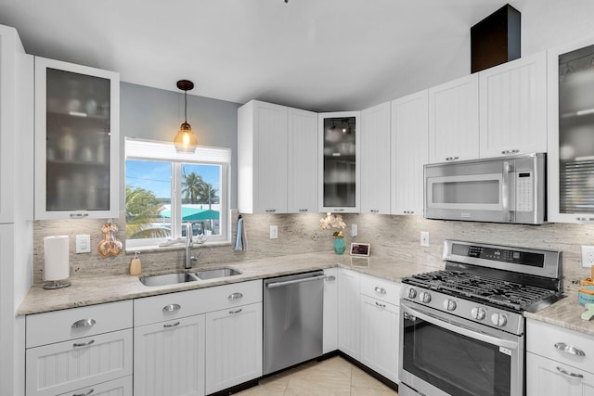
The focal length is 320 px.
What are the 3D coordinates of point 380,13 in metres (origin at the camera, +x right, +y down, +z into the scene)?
(0.51, -1.13, 1.94)

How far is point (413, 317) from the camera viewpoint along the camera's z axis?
220 centimetres

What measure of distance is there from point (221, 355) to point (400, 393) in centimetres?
134

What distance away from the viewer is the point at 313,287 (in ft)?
9.13

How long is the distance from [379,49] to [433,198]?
47.6 inches

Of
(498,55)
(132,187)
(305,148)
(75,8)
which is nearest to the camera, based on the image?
(75,8)

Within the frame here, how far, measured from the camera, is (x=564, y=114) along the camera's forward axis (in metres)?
1.83

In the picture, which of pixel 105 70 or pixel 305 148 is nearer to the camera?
pixel 105 70

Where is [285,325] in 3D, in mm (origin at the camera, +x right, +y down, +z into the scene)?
(-96, 1055, 2631)

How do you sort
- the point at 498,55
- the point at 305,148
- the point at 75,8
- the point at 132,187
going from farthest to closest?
the point at 305,148
the point at 132,187
the point at 498,55
the point at 75,8

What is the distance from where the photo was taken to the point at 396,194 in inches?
112

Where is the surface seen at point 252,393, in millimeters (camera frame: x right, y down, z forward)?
(-339, 1505, 2436)

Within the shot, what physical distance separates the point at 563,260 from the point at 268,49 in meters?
2.43

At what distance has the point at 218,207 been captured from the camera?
3184 mm

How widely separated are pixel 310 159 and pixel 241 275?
141 cm

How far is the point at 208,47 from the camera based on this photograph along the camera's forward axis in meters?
2.20

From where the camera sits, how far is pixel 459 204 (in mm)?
2295

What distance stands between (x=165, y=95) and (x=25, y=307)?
187 cm

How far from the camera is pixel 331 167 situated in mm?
3314

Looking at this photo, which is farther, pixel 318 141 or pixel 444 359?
pixel 318 141

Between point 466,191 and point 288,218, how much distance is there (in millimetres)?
1771

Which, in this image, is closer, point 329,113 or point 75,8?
point 75,8

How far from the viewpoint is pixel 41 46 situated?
6.81 feet
